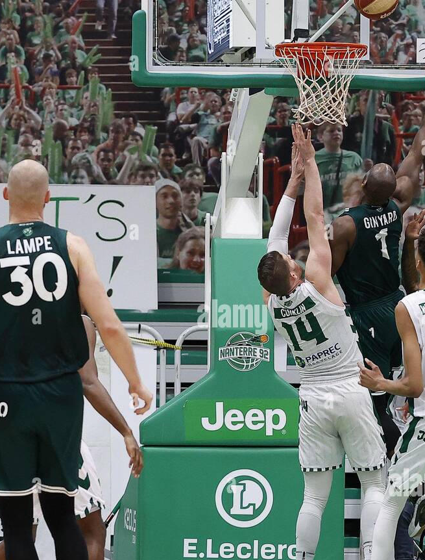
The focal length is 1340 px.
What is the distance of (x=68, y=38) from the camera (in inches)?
720

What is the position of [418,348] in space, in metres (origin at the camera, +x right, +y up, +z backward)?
(1.12, -0.37, -7.29)

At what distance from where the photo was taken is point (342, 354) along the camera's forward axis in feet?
26.7

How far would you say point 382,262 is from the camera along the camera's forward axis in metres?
8.66

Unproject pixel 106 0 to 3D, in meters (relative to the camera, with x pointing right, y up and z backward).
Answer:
(-1.43, 3.76, -18.38)

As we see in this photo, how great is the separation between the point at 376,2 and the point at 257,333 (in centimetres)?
240

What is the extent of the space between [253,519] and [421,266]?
104 inches

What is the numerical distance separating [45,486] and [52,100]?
12.9 metres

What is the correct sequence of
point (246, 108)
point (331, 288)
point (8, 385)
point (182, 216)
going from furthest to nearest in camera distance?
1. point (182, 216)
2. point (246, 108)
3. point (331, 288)
4. point (8, 385)

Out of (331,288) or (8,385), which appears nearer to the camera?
(8,385)

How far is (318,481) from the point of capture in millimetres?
8104

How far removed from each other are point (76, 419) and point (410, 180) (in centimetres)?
378

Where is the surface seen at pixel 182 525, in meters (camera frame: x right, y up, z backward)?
(-0.21, -1.70, -9.28)

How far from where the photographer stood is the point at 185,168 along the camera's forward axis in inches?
703

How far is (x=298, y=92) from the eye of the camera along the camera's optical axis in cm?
903

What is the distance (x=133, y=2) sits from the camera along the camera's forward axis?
18400 mm

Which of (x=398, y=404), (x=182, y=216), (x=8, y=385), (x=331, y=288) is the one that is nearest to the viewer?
(x=8, y=385)

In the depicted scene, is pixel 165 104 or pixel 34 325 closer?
pixel 34 325

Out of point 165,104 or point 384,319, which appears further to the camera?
point 165,104

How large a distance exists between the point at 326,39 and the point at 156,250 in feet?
22.8

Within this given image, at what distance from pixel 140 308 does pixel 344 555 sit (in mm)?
5884

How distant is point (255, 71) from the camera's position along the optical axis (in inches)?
363

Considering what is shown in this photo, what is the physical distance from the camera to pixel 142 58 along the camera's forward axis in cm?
920
